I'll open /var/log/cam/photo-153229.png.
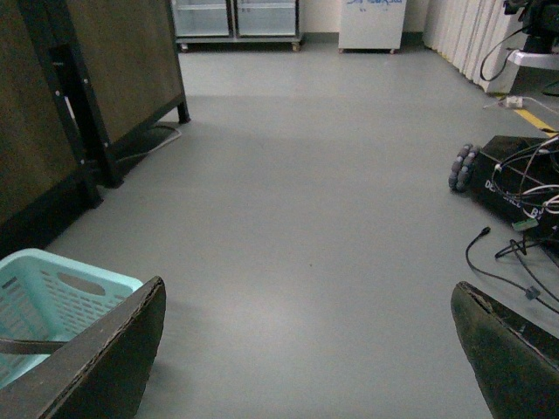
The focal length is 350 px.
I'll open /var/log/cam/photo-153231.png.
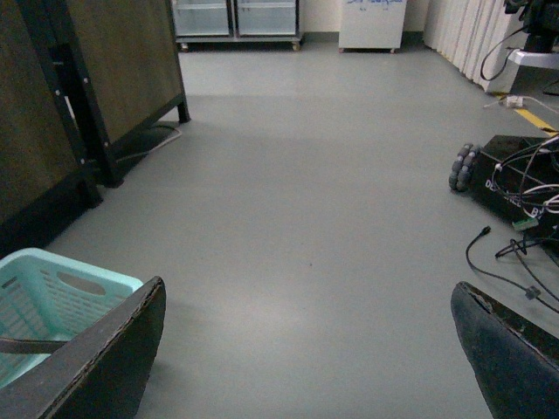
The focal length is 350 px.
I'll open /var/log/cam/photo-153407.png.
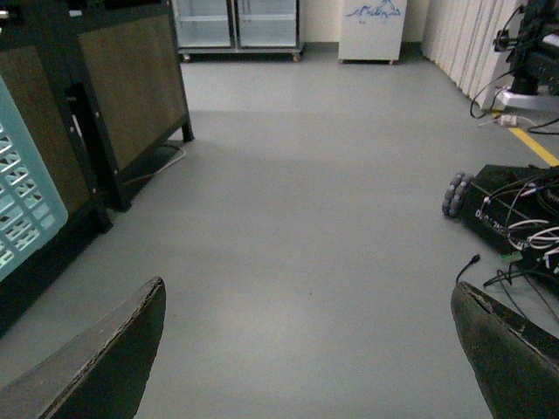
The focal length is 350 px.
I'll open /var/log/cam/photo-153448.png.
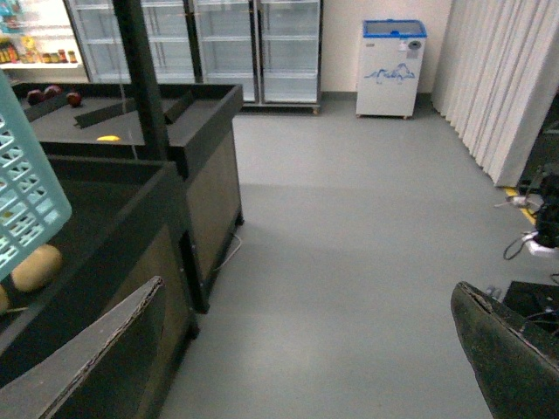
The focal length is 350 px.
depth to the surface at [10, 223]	0.321 m.
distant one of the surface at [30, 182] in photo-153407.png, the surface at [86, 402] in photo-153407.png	The surface at [30, 182] in photo-153407.png.
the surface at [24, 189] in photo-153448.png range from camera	0.329 m.
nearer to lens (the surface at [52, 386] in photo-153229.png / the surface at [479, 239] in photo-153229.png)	The surface at [52, 386] in photo-153229.png.
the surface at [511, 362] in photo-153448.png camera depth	0.077 m.
